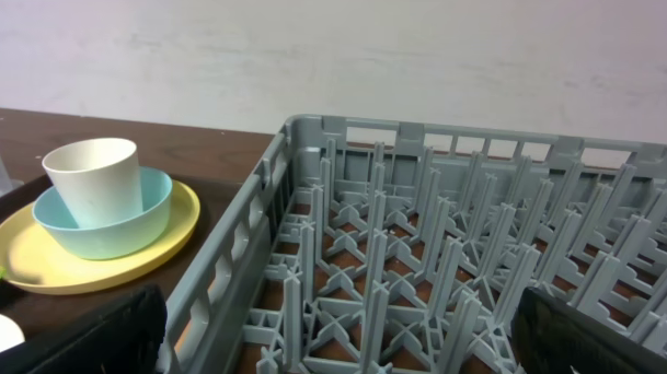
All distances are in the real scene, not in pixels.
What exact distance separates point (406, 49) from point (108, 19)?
0.486m

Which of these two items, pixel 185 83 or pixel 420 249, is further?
pixel 185 83

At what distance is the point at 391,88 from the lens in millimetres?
562

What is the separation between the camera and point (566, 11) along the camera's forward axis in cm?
47.6

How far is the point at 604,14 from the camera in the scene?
1.547 ft

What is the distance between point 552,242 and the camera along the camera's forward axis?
0.312 m

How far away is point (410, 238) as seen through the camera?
37.6 centimetres

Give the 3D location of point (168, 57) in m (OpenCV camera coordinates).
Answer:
(-0.278, -0.218, 0.596)

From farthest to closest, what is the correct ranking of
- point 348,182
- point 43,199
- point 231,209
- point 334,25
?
point 334,25
point 348,182
point 43,199
point 231,209

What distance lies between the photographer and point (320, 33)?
53.9 centimetres

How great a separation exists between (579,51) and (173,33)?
61.7cm

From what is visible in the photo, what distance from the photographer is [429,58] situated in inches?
20.93

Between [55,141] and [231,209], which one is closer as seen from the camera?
[231,209]

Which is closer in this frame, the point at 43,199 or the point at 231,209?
the point at 231,209

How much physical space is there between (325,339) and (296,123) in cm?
25.4

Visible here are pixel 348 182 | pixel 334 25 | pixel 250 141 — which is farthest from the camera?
pixel 250 141

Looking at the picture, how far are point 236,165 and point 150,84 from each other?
25.4 cm

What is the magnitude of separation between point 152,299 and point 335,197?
1.156 ft

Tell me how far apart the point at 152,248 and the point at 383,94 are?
15.70 inches

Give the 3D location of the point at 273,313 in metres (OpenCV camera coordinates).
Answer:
(-0.047, 0.099, 0.279)

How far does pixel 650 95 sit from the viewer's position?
508 mm

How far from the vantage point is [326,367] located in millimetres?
238

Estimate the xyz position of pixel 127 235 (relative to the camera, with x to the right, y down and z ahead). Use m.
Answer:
(-0.187, 0.044, 0.323)
